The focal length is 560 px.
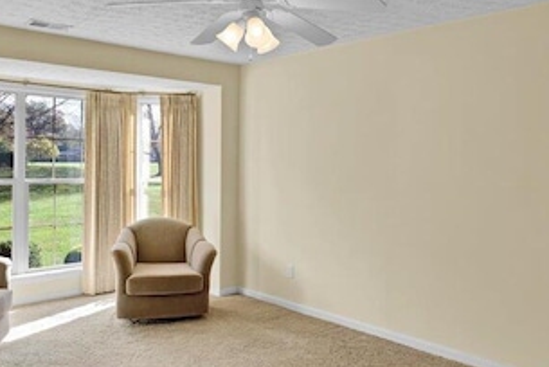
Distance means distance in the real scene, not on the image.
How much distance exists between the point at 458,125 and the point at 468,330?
1496mm

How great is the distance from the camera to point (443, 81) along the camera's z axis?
163 inches

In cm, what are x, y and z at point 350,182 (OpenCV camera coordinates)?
(67, -1, 489)

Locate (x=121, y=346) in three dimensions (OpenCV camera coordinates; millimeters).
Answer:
(-1174, 1254, 4456)

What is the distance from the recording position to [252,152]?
593 cm

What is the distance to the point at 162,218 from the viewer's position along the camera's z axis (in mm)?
5869

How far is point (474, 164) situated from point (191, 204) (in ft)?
10.9

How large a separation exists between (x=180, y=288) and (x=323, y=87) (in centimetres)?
220

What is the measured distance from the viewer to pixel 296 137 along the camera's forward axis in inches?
212

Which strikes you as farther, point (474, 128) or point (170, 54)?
point (170, 54)

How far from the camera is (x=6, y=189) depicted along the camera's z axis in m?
5.77

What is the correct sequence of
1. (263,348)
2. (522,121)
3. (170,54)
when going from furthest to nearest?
(170,54), (263,348), (522,121)

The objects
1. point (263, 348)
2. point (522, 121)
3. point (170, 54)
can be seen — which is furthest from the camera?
point (170, 54)

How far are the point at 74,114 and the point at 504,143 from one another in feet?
14.5

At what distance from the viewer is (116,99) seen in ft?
20.0

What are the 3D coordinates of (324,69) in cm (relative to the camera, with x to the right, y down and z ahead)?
(47, -104, 506)

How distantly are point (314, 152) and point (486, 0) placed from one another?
7.05ft

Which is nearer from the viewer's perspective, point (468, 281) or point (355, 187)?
point (468, 281)

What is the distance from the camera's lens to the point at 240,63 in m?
5.95

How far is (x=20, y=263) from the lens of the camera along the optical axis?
5878 mm

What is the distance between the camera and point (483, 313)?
13.0 feet

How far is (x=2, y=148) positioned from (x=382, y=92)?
3.80 m
